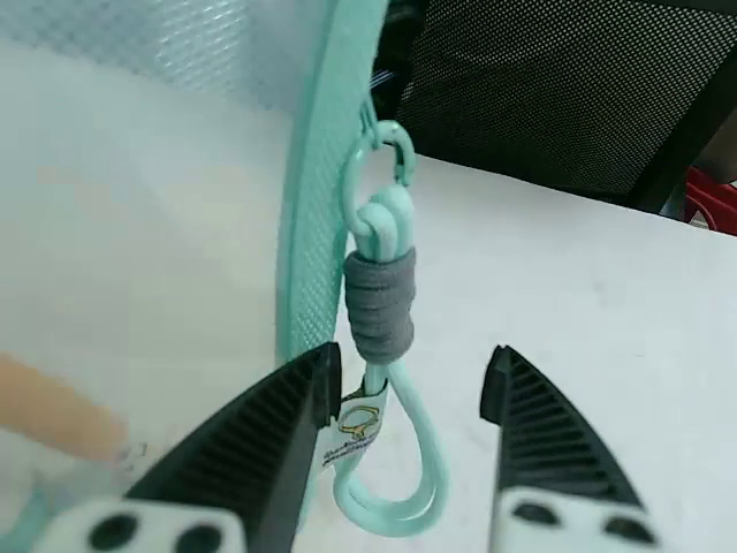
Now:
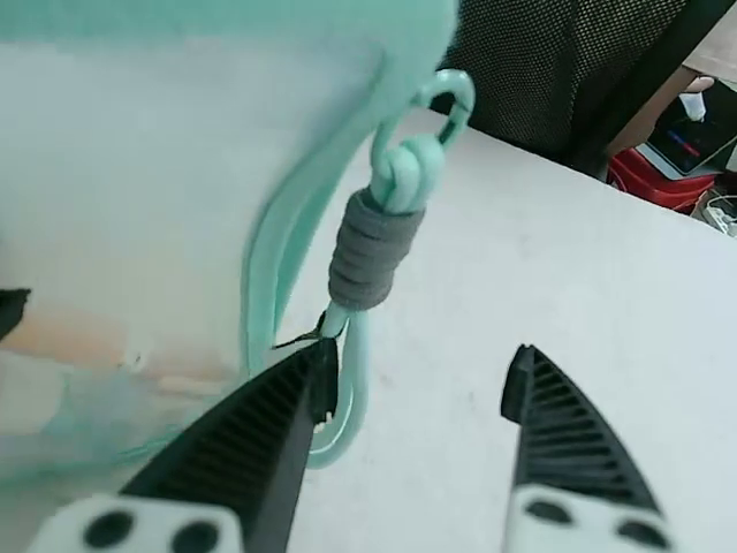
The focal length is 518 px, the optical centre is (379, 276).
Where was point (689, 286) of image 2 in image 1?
out of view
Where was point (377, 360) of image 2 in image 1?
[443, 412]
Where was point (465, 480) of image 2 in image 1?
hidden
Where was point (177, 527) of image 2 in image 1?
on the gripper
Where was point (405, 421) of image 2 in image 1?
[478, 471]
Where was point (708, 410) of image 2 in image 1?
out of view
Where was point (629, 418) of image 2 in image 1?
[709, 452]
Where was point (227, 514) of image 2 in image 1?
on the gripper
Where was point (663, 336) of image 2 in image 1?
out of view
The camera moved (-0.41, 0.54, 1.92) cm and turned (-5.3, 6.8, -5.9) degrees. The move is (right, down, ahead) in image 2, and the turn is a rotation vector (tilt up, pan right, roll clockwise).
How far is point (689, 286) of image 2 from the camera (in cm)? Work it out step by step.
Same point in image 1: out of view, so can't triangulate
Depth ≈ 38.5 cm
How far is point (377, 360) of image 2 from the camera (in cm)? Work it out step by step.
Same point in image 1: (443, 412)
Lens distortion: small
Corrected for the turn = (443, 412) rotated by (5.3, -6.8, 5.9) degrees = (369, 364)
Disparity in x = 369 − 377 = -8 px, too small to triangulate
Depth ≈ 27.5 cm
